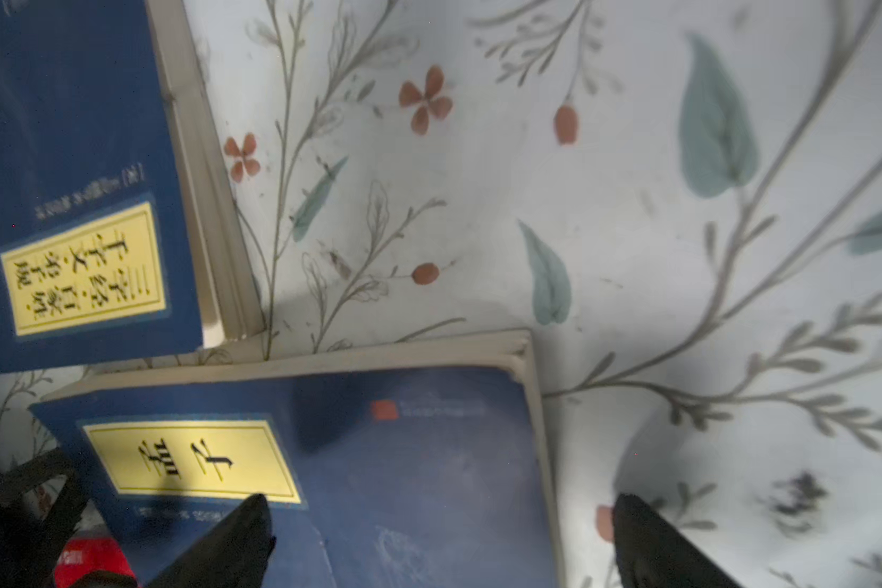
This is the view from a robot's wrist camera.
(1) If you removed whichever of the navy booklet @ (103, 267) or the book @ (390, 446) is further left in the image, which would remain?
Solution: the book
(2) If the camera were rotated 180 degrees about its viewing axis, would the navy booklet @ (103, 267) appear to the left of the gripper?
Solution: no
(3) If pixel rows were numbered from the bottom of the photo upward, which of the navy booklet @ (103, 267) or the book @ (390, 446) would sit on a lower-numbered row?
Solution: the book
